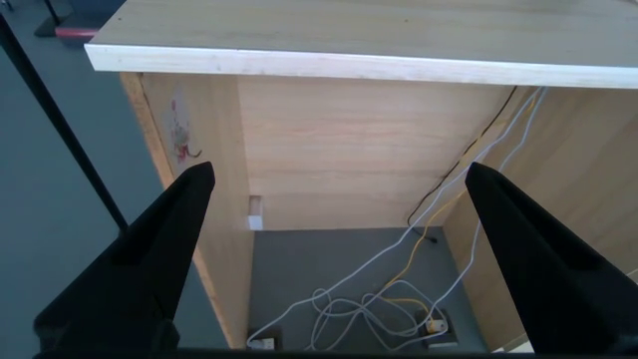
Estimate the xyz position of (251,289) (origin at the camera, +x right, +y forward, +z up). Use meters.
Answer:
(-0.227, 1.118, -0.326)

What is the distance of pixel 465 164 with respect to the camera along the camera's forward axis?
106.7 centimetres

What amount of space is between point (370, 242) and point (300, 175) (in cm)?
41.1

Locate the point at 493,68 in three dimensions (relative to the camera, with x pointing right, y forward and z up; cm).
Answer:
(12.2, 23.5, 8.7)

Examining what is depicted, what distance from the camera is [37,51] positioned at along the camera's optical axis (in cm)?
174.1

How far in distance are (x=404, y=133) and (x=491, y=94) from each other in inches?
9.54

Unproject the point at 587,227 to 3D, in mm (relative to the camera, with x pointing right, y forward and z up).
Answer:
(584, 739, -78)

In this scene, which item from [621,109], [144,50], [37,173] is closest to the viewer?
[144,50]

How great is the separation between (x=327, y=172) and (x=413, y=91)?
1.140 feet

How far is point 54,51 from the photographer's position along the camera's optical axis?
5.733 ft

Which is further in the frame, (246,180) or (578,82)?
(246,180)

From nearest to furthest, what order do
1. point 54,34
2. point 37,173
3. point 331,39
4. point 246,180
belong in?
point 331,39 → point 246,180 → point 37,173 → point 54,34

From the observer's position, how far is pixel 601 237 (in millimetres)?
711

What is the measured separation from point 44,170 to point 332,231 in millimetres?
1154

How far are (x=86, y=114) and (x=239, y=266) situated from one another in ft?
3.94

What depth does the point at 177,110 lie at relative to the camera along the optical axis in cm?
34.9

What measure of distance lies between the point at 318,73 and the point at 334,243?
3.468 ft

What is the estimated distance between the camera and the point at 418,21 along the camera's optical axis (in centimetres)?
27.7

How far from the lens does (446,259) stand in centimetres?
124.7

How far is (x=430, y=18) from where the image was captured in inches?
11.18

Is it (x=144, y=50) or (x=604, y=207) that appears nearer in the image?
(x=144, y=50)

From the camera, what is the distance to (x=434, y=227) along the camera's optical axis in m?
1.32

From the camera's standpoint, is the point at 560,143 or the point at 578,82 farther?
the point at 560,143
